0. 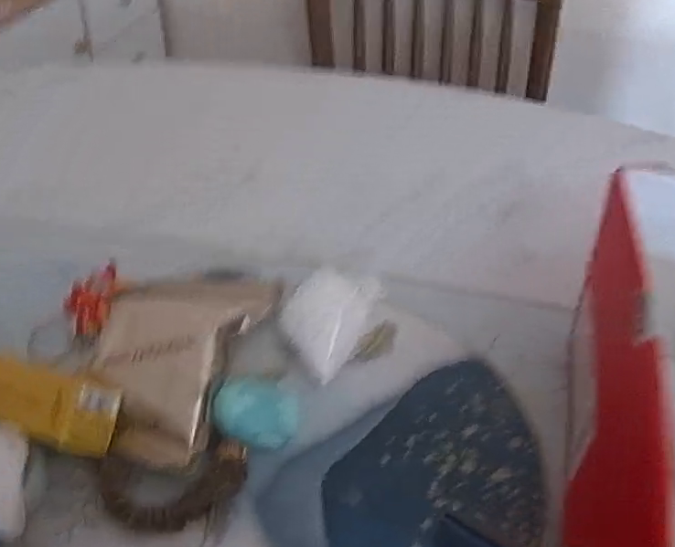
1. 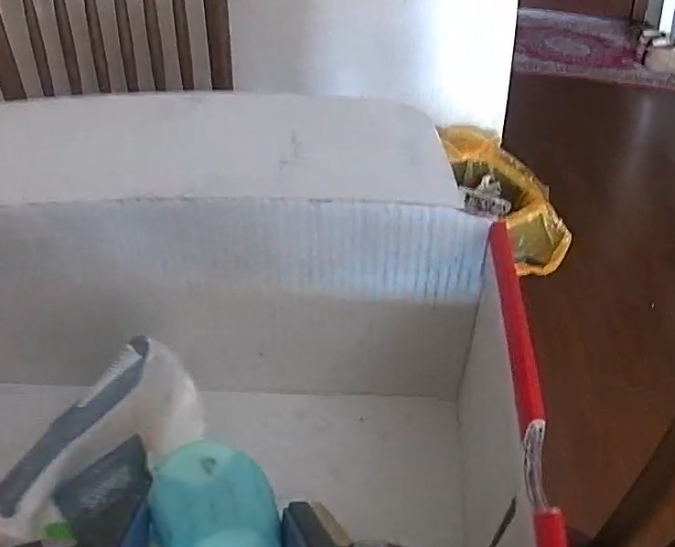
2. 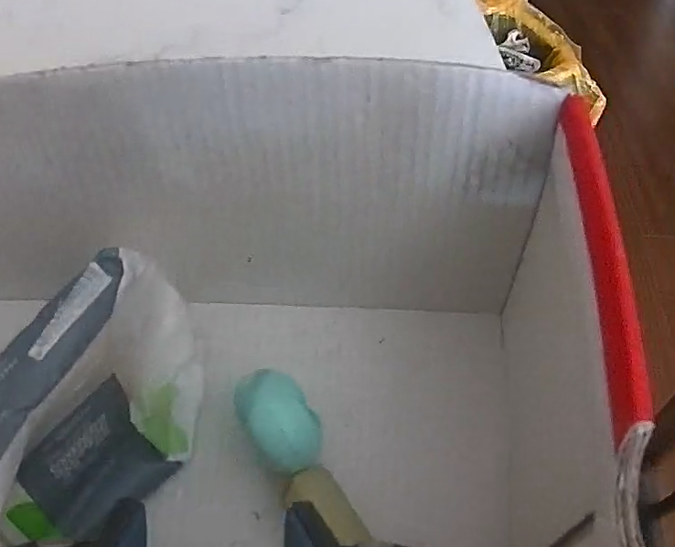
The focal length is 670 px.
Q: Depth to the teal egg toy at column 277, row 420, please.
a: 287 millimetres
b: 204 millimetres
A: b
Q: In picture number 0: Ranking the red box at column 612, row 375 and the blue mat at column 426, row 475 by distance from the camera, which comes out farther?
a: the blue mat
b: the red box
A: a
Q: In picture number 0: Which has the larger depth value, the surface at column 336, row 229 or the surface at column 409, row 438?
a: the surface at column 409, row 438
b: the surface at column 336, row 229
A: b
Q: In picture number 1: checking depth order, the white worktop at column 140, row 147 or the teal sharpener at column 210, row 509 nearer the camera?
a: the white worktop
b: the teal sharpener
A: b
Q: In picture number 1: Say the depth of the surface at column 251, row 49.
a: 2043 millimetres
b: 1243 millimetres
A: b
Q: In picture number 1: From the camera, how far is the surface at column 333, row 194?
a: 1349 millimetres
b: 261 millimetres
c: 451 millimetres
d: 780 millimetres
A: c
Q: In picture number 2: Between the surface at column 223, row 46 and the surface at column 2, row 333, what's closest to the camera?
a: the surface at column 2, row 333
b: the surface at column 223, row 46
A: a
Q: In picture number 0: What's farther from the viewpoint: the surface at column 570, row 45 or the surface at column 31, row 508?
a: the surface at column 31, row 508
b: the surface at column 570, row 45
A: b
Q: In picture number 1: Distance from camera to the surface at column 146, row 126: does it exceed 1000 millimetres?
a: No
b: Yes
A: a
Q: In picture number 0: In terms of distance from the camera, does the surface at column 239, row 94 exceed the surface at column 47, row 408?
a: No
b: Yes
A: b
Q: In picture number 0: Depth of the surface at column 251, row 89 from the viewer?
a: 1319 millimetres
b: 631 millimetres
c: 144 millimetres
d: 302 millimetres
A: b
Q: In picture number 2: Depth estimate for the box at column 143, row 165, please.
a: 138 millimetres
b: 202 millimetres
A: b
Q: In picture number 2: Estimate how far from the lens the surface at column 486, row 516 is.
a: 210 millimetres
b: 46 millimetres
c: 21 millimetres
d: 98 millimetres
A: a
